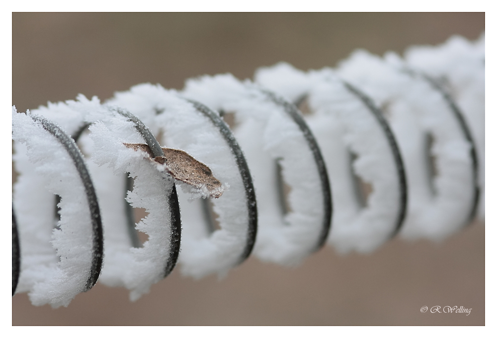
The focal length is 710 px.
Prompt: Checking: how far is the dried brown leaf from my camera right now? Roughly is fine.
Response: 229 millimetres

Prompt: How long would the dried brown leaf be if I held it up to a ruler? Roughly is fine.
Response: 35 millimetres

